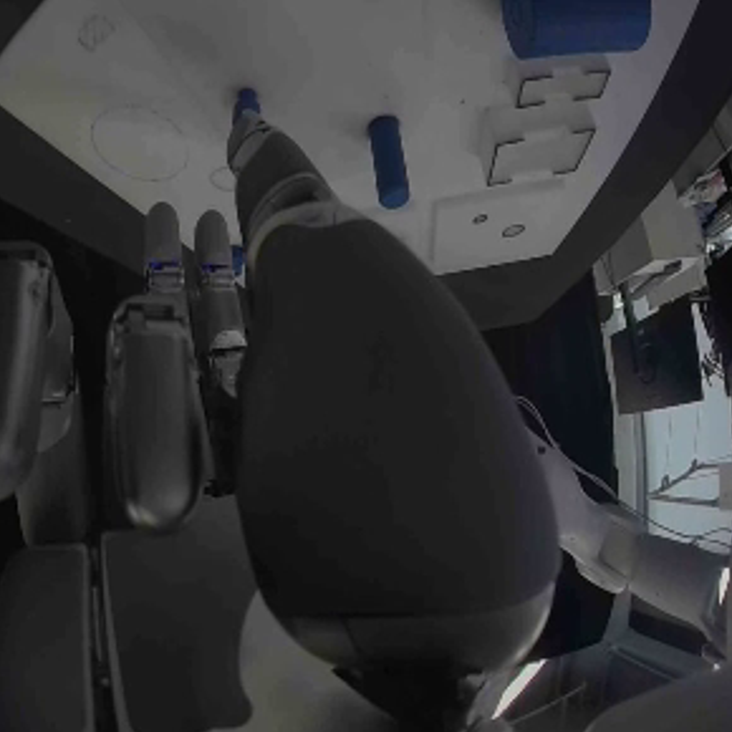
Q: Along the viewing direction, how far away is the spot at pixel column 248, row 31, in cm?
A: 9.7 cm.
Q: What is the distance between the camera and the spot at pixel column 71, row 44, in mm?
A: 79 mm.
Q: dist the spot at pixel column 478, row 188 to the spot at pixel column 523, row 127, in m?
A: 0.079 m.
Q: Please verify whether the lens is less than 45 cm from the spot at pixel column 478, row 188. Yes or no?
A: Yes.
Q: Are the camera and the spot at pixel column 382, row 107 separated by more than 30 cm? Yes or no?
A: No.
